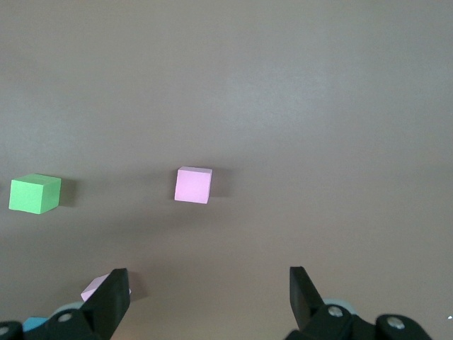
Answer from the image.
Q1. What side-to-side motion aligns the claw with the pink block @ 194,180? In centimetres, please. Tell me briefly.
A1. It's 4.9 centimeters to the left.

Q2. In gripper-forward terms, how far away is the pink block @ 194,180 from the tips? In centimetres, please. Tell me briefly.
A2. Something like 35.1 centimeters.

